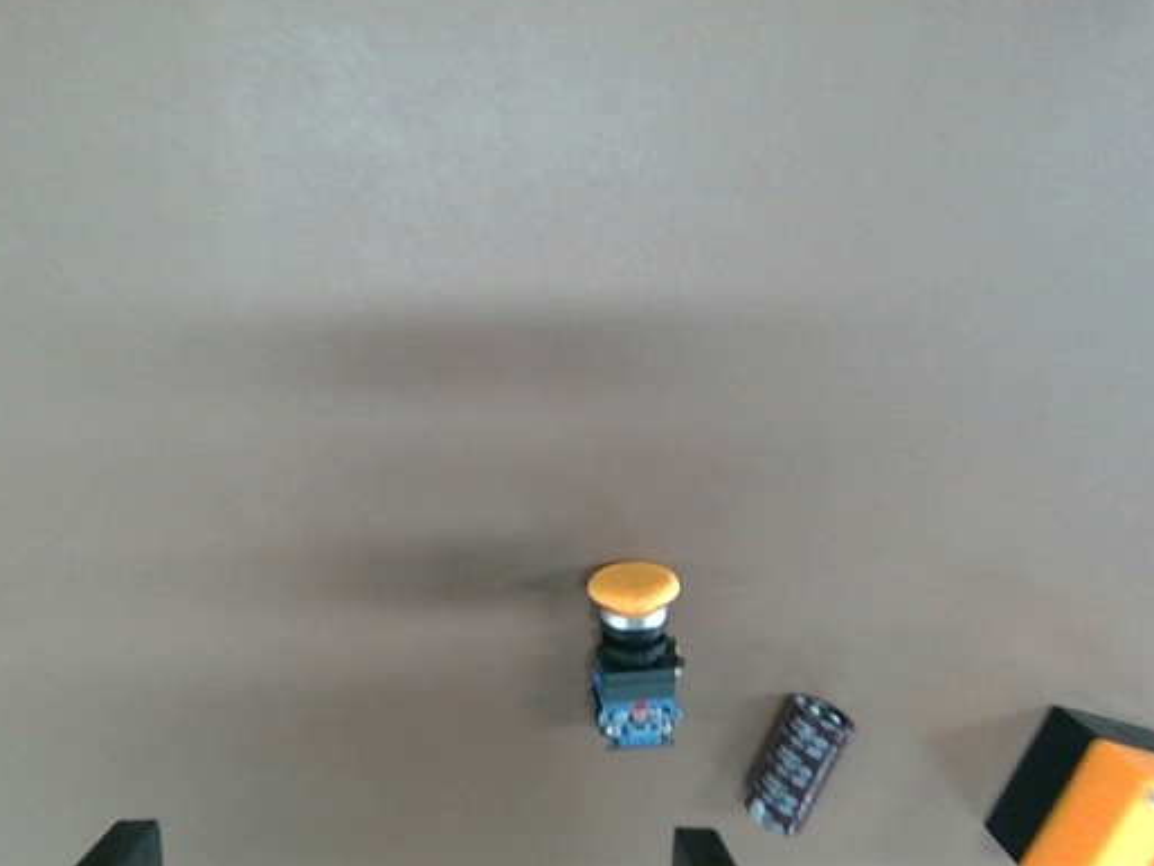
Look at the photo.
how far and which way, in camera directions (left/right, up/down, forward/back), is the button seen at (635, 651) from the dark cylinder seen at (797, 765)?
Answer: 3.1 in left, 2.2 in up and 1.0 in back.
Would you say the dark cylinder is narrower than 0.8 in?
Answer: No.
